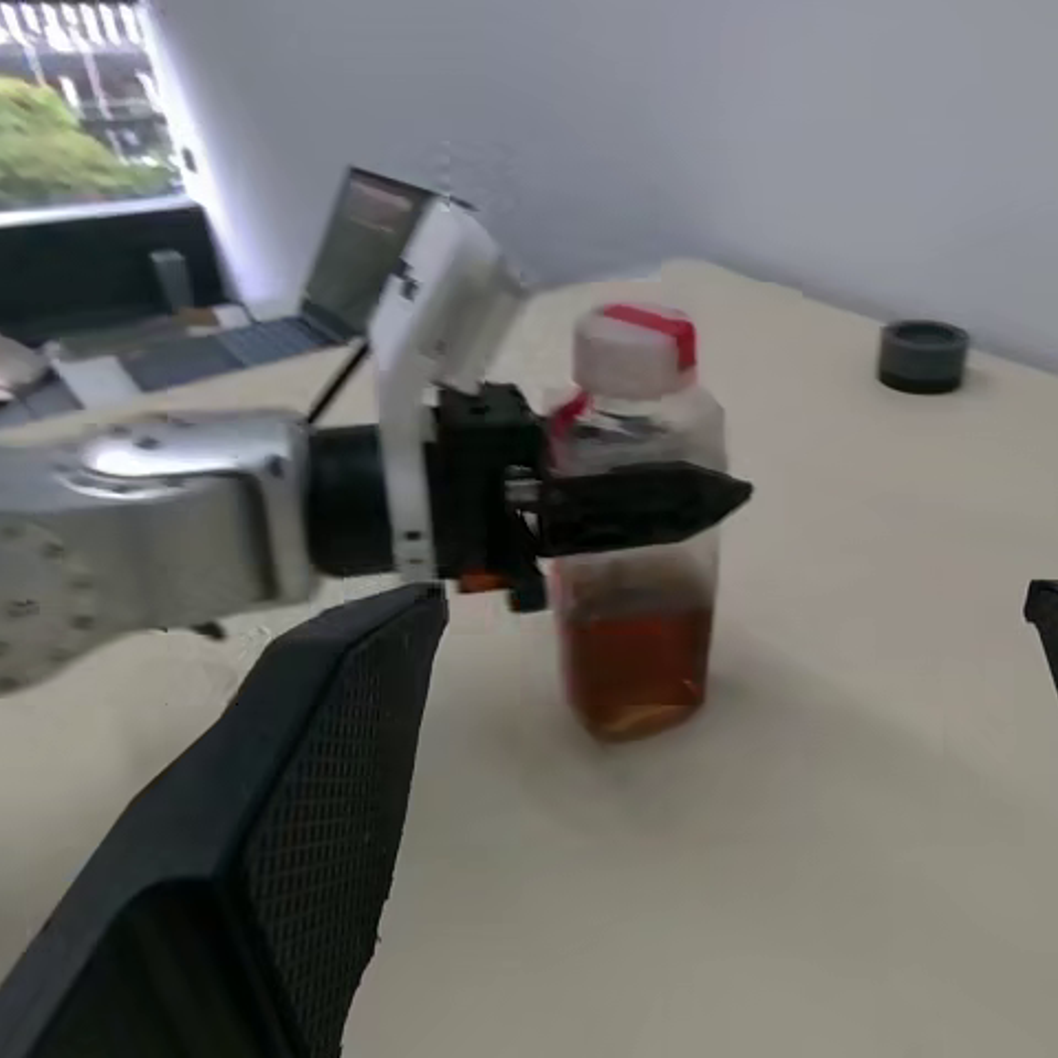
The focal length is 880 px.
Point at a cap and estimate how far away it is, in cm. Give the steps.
Location: (633, 351)
Edges: (576, 352), (695, 352)
Size in the image = 695 - 576 = 119 px
Actual size: about 3.4 cm
Distance from the camera = focal length * actual size / size in the image = 880 * 3.4 / 119 = 25.1 cm
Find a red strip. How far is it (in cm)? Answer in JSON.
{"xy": [677, 329], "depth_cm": 24.9}
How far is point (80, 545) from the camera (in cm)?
22.3
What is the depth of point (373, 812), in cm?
7.8
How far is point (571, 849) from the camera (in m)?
0.300
